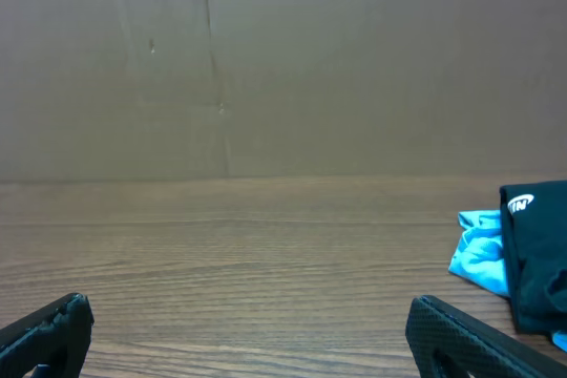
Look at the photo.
Q: If the white logo at pixel (519, 204) were knocked straight sideways toward the farther of the photo's left and right edges, which edge would it head for, right or left?
A: Left.
Q: On a round trip from its current spot to the white logo at pixel (519, 204) and back, does the gripper's outbound leg head left in the camera view?
A: No.
Q: If the image were rotated by four quarter turns, would the black garment at pixel (544, 206) sit on the right or left?
A: Right.
